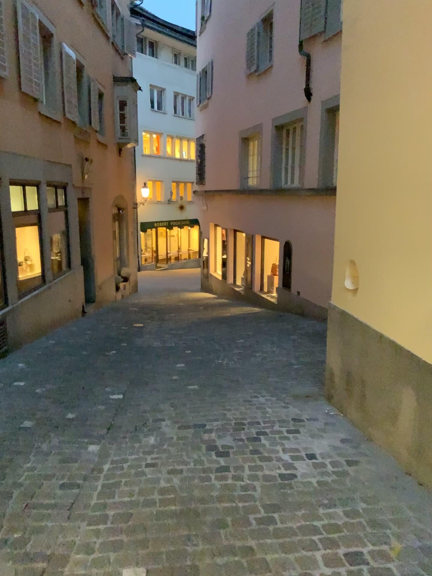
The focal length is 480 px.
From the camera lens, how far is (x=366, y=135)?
3340mm

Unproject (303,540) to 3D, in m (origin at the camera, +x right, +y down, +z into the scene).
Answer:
(0.41, 1.20, 2.22)

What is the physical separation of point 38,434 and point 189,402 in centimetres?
130

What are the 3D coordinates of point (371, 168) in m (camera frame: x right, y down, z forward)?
(1.08, -0.78, 3.30)

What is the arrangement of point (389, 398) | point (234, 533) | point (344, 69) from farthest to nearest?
point (344, 69)
point (389, 398)
point (234, 533)

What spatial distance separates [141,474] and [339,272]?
214 cm

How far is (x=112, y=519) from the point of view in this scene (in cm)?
244

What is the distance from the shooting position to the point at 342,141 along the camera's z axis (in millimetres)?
3652

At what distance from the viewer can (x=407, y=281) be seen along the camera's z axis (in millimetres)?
2840

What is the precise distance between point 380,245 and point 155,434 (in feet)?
6.88

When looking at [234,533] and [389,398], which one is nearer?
[234,533]

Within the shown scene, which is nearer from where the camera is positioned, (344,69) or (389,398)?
(389,398)

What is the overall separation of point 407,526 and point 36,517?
1.85 metres

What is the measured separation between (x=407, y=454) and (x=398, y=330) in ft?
2.41

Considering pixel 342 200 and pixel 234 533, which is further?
pixel 342 200

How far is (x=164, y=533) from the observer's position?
7.58 feet

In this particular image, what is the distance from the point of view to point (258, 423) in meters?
3.70

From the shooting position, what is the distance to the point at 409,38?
2.72 m

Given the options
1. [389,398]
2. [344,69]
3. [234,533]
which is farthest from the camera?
[344,69]

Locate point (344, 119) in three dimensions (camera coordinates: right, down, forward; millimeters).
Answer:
(977, -1228, 3617)

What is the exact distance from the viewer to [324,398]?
4.25 m

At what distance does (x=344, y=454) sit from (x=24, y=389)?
303cm

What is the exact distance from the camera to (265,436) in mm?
3432
